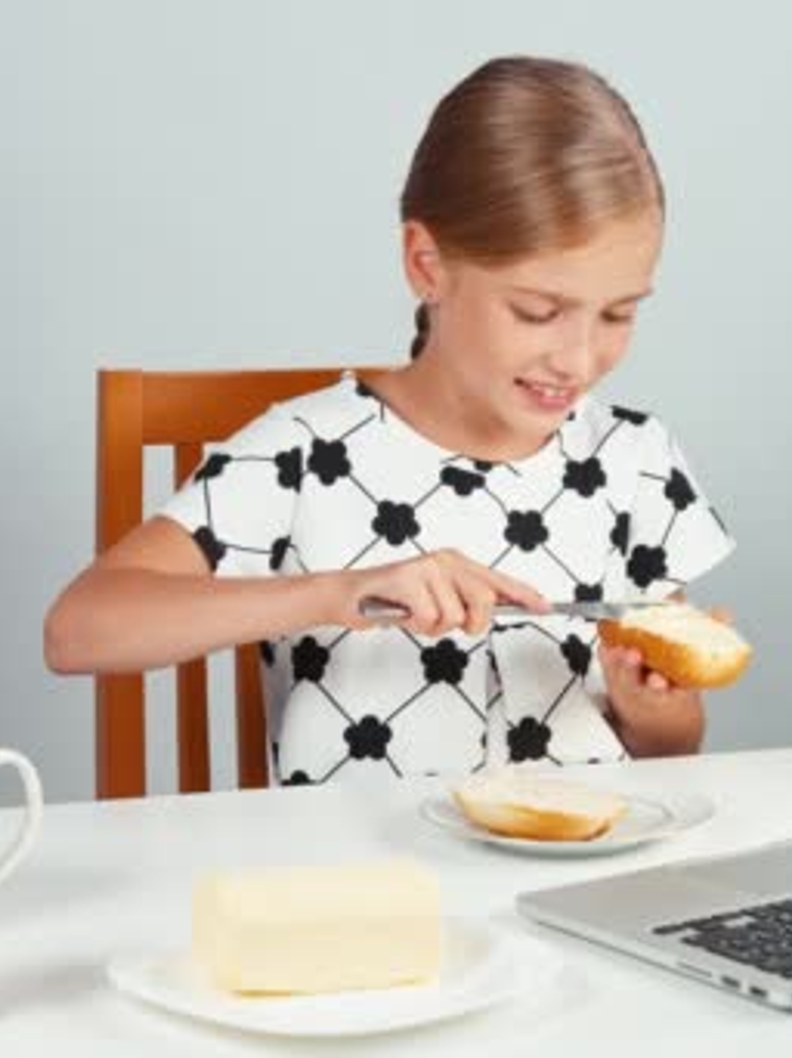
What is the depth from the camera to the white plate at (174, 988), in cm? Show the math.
Edges: (138, 1002), (559, 959)
Real size across the view ~ 18.3 cm
Apparent size = sqrt((559 - 138)**2 + (1002 - 959)**2) = 423 px
Focal length ~ 2330 px
Depth = focal length * real size / apparent size = 2330 * 18.3 / 423 = 100.8 cm
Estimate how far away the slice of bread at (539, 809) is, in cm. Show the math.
Edges: (452, 791), (621, 817)
Real size across the view ~ 9.4 cm
Apparent size = sqrt((621 - 452)**2 + (817 - 791)**2) = 171 px
Depth = focal length * real size / apparent size = 2330 * 9.4 / 171 = 128.1 cm
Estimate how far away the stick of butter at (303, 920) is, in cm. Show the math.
Edges: (191, 937), (445, 921)
Real size across the view ~ 11.1 cm
Apparent size = sqrt((445 - 191)**2 + (937 - 921)**2) = 255 px
Depth = focal length * real size / apparent size = 2330 * 11.1 / 255 = 101.4 cm
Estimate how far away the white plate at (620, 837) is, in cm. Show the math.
Edges: (421, 813), (713, 813)
Real size across the view ~ 16.6 cm
Apparent size = 713 - 421 = 292 px
Depth = focal length * real size / apparent size = 2330 * 16.6 / 292 = 132.5 cm
